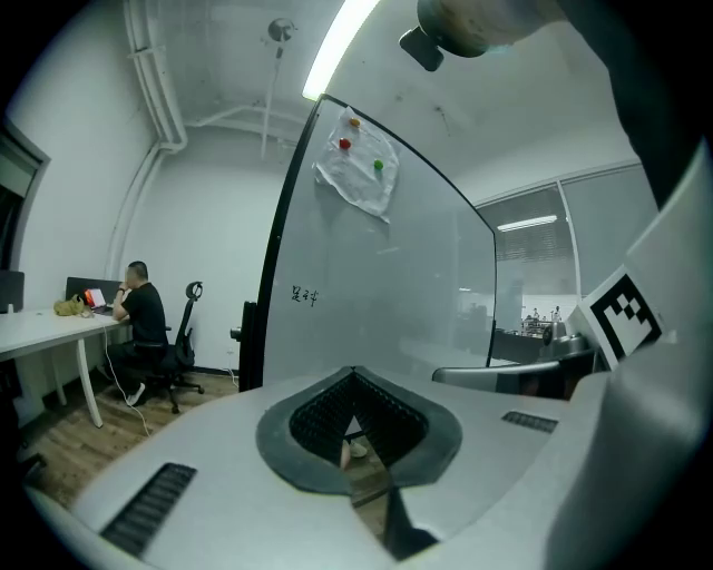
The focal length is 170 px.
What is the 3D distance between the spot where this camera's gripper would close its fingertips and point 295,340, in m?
0.213

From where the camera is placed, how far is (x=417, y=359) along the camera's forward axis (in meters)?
0.460

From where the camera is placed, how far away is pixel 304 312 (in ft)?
0.964

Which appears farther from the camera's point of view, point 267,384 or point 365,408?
point 267,384

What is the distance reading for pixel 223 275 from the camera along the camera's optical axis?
66.92 inches

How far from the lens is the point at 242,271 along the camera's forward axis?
181.8 centimetres

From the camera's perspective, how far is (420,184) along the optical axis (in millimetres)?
484

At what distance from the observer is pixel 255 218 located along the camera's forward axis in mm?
1880

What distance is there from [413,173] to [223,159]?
8.537 feet

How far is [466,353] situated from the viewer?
0.657 m

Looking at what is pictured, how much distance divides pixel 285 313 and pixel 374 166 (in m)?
0.413

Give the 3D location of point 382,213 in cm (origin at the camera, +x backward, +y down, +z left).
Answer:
(-39.0, -17.8, -6.9)

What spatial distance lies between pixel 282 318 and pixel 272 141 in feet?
9.660

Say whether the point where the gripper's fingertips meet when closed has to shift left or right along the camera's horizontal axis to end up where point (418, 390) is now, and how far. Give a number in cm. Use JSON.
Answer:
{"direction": "right", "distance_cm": 2.2}

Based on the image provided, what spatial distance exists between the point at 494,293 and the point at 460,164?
6.631 feet

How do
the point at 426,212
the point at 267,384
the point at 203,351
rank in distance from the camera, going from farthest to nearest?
the point at 203,351
the point at 426,212
the point at 267,384

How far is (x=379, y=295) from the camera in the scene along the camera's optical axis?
384mm

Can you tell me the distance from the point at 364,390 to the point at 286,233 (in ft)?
0.898

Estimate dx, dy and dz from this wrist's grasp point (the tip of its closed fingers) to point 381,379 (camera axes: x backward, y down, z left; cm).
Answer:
(2.1, 0.0, -0.7)

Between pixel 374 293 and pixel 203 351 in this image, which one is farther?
pixel 203 351

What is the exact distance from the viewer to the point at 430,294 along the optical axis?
0.492 m

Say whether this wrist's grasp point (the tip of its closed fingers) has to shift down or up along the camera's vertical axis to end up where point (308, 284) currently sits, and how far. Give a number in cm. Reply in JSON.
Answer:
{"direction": "up", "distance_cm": 5.6}

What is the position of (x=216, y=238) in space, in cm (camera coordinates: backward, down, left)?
(-163.9, -56.2, 164.9)

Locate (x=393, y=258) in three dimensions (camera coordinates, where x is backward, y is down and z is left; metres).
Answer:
(-0.409, -0.067, -0.097)

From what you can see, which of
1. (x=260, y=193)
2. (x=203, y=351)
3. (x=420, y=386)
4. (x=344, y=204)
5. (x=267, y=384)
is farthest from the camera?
(x=260, y=193)

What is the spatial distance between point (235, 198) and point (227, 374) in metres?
2.248

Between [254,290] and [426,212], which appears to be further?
[254,290]
